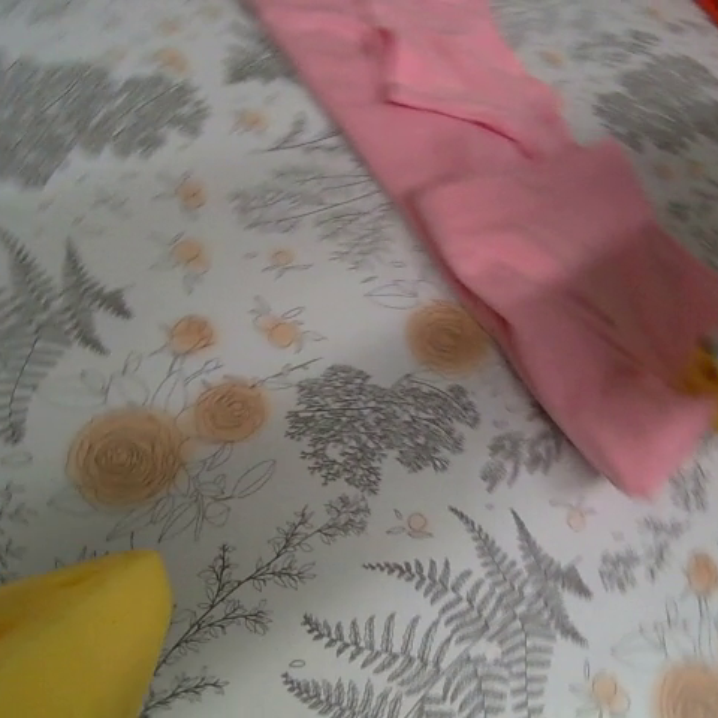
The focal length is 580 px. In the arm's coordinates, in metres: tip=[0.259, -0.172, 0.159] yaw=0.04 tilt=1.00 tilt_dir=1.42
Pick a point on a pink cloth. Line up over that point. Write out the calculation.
Pink cloth: pixel (549, 243)
Spot straight below the gripper: (348, 643)
Gap right in the image ≈ 0.091 m
Gap up in the image ≈ 0.193 m
Image right, in the arm's axes = (cos(yaw), sin(yaw)) = (cos(0.04), sin(0.04)) = (0.999, 0.040)
Image up, in the arm's axes = (-sin(yaw), cos(yaw)) = (-0.040, 0.999)
Move = gap right × image right + gap up × image up = 0.091 × (0.999, 0.040) + 0.193 × (-0.040, 0.999) = (0.083, 0.196) m
New position = tip + move = (0.259, -0.172) + (0.083, 0.196) = (0.342, 0.024) m
Distance to move = √(0.083² + 0.196²) = 0.213 m
Lined up before moving (within 0.02 m)? 0.213 ≥ 0.02, so no
